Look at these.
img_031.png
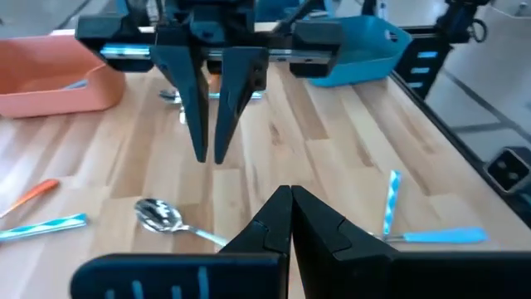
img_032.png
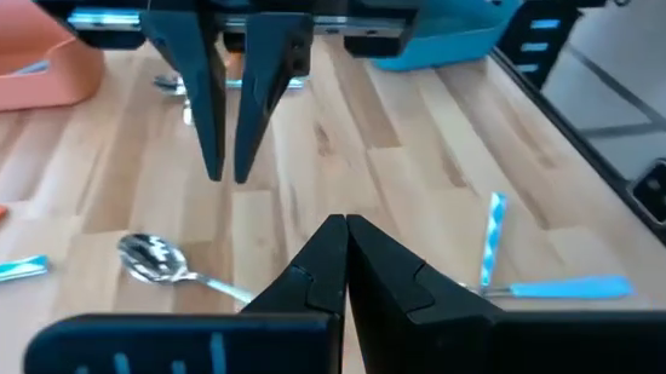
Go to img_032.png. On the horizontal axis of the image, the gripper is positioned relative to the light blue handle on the left.
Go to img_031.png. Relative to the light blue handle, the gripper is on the left.
